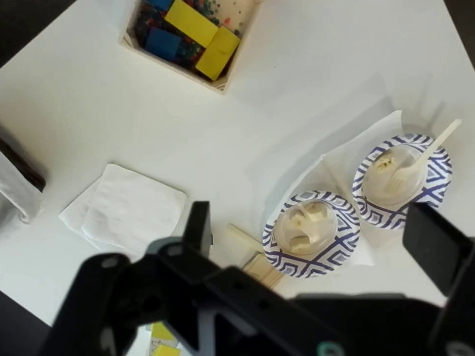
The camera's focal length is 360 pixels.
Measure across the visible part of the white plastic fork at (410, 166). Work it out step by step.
Actual size ≈ 14.4 cm
Edges: (385, 192), (459, 119)
Size in pixels = √((459 - 385)² + (192 - 119)²) = 104 px
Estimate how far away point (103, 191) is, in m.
0.516
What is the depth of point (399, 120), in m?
0.511
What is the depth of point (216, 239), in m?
0.569
